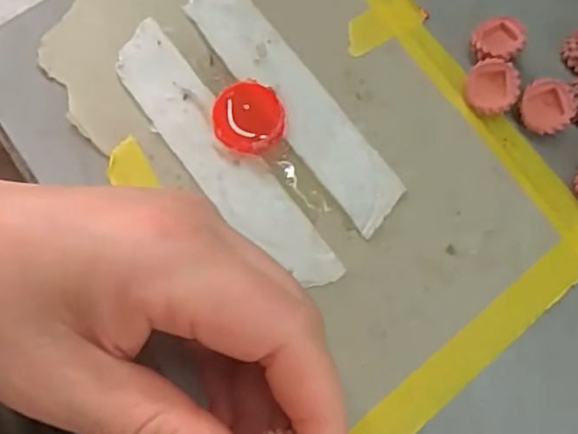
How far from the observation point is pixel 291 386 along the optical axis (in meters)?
0.143

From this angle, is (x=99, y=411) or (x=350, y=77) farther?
(x=350, y=77)

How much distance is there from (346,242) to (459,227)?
4.2 cm

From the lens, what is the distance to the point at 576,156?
0.208 m

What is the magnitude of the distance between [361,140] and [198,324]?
0.103m

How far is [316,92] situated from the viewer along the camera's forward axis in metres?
0.213

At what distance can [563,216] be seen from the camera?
20.4 centimetres

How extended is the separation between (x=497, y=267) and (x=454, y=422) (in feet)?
0.182

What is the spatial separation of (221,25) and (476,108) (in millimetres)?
103

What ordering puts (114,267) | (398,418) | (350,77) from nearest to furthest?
(114,267)
(398,418)
(350,77)

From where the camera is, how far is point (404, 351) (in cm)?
19.7

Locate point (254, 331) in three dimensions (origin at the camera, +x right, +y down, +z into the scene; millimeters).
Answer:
(-8, 27, 140)

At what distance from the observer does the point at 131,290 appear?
136 millimetres

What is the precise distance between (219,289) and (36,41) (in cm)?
14.5

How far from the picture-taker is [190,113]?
0.214 metres

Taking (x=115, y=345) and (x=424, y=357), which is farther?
(x=424, y=357)

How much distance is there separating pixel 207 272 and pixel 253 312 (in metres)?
0.015

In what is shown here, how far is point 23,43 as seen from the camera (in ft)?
0.737

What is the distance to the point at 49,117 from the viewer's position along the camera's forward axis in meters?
0.221

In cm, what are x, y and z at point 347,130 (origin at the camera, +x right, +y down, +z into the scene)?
(2.2, -3.2, 21.1)

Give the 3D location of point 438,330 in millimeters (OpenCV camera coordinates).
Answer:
(53, 40, 198)

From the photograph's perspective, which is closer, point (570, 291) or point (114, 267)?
point (114, 267)

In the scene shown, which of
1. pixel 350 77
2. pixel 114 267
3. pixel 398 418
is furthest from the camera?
pixel 350 77
